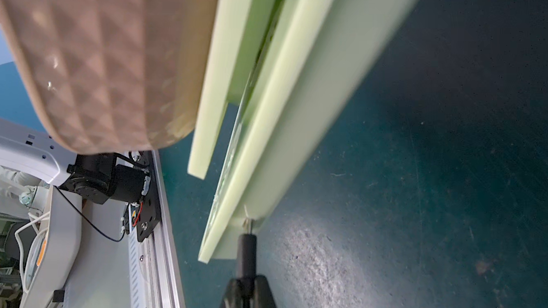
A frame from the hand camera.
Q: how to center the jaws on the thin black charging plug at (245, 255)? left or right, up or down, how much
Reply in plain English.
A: You'd go 0.1 centimetres right and 1.4 centimetres up.
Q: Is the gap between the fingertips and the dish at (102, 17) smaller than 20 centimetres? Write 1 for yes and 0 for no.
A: 1
